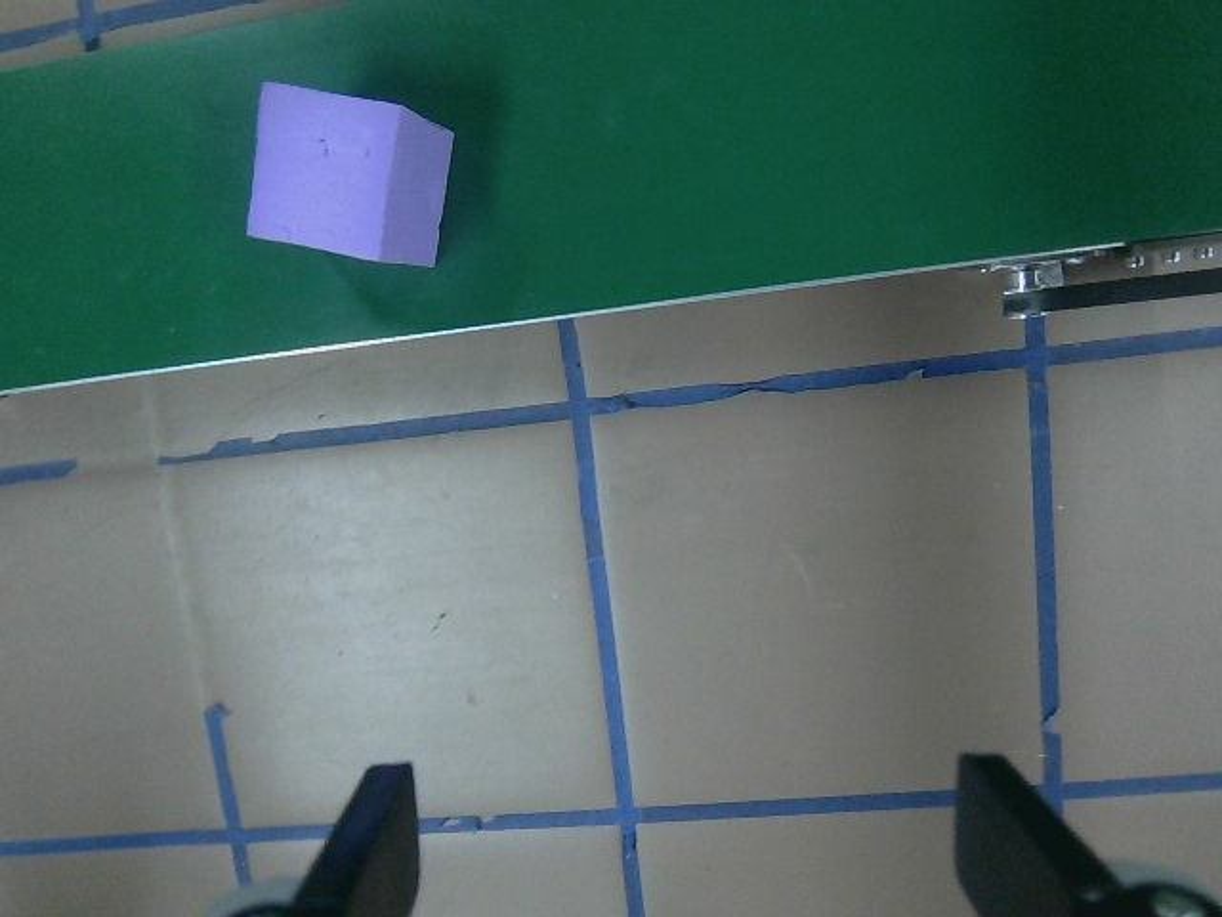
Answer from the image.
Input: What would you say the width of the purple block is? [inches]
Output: roughly 3.1 inches
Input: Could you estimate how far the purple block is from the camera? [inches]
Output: Its depth is about 14.4 inches.
